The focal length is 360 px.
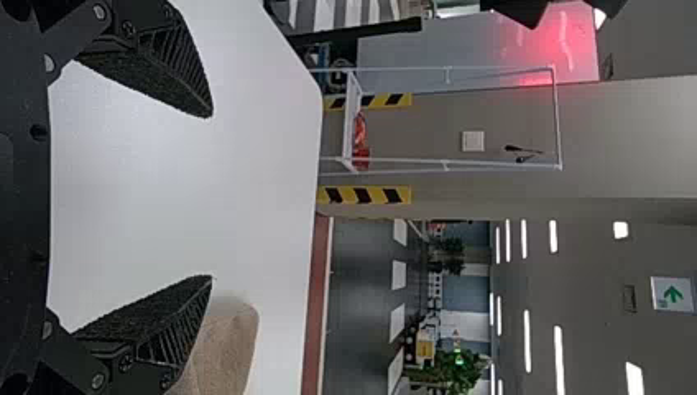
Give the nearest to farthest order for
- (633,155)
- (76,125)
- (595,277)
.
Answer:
(76,125) < (633,155) < (595,277)

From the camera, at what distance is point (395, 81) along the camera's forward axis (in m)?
2.353

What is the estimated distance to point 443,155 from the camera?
7.071ft

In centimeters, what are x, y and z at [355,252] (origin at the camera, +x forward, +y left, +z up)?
(410.9, -8.4, -65.1)

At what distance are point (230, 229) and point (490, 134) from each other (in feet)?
6.584

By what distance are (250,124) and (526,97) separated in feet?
6.870

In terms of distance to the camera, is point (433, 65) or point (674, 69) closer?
point (433, 65)

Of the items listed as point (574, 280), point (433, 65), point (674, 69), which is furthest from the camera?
point (574, 280)

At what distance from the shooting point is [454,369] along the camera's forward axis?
8338 millimetres

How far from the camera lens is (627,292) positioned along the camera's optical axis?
3.412 m

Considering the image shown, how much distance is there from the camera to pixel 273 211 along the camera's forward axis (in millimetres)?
495

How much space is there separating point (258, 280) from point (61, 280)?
24.3cm

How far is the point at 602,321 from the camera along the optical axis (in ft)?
13.023

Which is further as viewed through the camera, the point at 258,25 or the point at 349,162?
the point at 349,162

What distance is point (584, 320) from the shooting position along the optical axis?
14.816 ft

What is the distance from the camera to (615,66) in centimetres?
382.1

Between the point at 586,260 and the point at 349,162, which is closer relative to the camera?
the point at 349,162

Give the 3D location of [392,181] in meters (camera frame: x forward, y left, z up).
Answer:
(2.211, -0.269, 0.088)

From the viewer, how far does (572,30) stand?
2127mm

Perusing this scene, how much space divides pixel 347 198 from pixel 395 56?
3.329 feet

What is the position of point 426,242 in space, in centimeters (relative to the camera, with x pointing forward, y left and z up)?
(1461.6, -319.7, -191.3)

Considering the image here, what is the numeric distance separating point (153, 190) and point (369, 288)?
4694 millimetres

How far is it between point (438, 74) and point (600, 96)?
3.021 ft
